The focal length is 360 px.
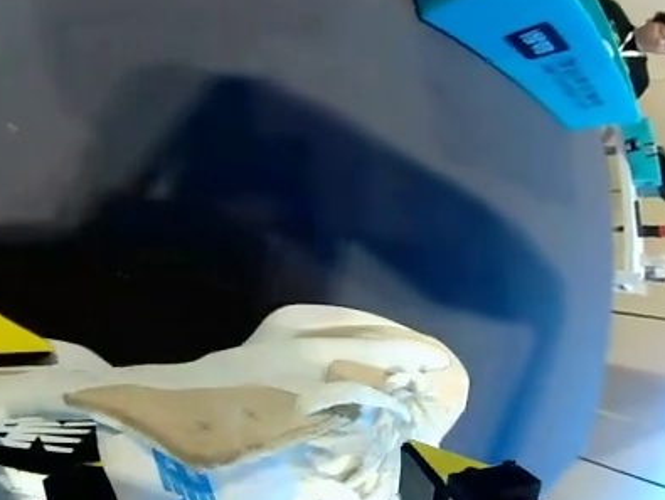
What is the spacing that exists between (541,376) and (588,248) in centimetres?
26.2

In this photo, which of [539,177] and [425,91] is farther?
[539,177]

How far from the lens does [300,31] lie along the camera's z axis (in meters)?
0.206

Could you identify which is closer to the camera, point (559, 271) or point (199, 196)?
point (199, 196)

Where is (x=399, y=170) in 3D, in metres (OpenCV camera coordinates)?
(0.048, -0.057, 0.244)

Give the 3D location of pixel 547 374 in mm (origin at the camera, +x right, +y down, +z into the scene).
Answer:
(298, 151, 395)

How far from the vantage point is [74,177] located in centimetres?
13.5

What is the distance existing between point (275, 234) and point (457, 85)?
232mm

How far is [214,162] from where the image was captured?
0.174 m

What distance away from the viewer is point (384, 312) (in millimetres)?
231

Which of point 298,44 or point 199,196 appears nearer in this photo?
point 199,196

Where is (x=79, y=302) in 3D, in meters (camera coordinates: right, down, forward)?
(-0.118, 0.020, 0.134)

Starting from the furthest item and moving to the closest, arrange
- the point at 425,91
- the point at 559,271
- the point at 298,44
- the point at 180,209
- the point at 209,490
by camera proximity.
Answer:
the point at 559,271 > the point at 425,91 > the point at 298,44 > the point at 180,209 > the point at 209,490

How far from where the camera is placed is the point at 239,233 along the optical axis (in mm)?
181

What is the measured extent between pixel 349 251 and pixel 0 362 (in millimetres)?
193

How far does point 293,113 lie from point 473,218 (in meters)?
0.177

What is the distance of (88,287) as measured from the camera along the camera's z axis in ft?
0.449

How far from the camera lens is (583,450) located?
1.927ft

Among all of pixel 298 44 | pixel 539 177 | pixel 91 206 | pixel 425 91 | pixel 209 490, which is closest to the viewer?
pixel 209 490

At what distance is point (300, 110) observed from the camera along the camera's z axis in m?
0.203

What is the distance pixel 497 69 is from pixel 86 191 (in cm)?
41.2

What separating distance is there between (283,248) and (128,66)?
0.136 meters

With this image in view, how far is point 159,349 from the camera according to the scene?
0.154m
